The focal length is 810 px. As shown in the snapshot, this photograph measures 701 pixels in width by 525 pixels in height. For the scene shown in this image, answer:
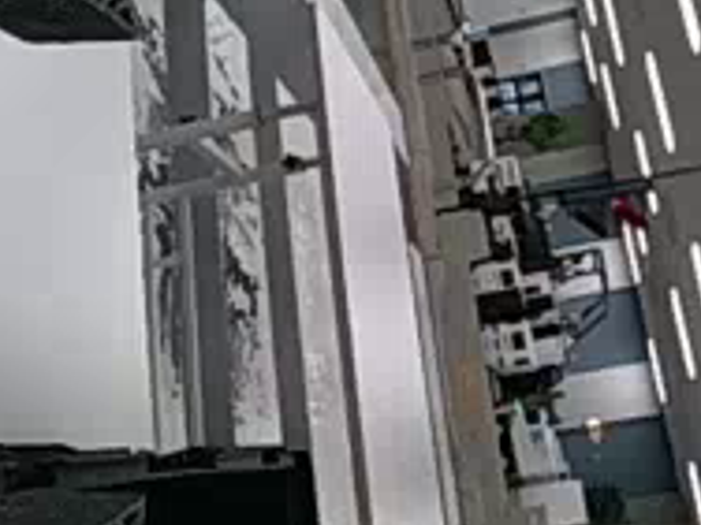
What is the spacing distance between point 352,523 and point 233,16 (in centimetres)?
222.9

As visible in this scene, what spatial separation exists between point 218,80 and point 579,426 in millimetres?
7391

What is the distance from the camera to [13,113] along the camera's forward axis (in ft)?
1.885

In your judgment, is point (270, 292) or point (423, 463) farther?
point (270, 292)

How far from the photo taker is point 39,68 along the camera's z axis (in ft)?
2.016

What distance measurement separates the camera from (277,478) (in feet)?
1.817

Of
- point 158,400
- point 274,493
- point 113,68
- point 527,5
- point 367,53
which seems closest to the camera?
point 274,493

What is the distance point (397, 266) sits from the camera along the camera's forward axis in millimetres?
1792

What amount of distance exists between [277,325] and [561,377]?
265.13 inches

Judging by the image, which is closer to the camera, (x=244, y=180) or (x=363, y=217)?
(x=363, y=217)

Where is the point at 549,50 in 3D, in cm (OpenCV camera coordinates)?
(218.2, -231.9, 864.0)

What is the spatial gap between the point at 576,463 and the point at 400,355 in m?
8.281

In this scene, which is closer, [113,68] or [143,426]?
[143,426]

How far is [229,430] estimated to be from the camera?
257.0cm

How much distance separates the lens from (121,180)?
0.695 m

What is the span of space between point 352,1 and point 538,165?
3882 millimetres

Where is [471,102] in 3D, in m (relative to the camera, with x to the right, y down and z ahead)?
(1.265, -1.656, 8.283)

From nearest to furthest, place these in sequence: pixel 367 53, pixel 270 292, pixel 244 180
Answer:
pixel 244 180
pixel 270 292
pixel 367 53

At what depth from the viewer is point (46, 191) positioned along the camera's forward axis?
0.594m

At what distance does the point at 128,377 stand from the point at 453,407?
20.716ft

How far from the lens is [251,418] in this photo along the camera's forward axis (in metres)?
2.758

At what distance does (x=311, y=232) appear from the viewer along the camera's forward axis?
384.5 cm

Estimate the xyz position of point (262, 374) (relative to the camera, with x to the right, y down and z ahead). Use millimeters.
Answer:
(-302, 398, 2934)
